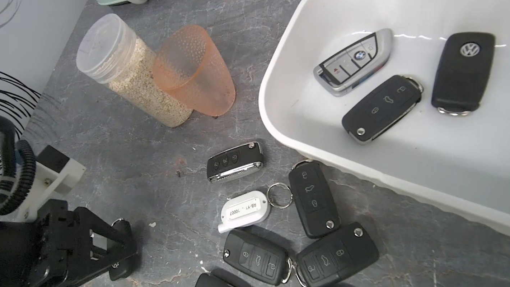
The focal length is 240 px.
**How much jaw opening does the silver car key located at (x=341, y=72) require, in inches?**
approximately 1.5 inches

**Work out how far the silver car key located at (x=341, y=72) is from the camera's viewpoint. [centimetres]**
approximately 23.9 centimetres

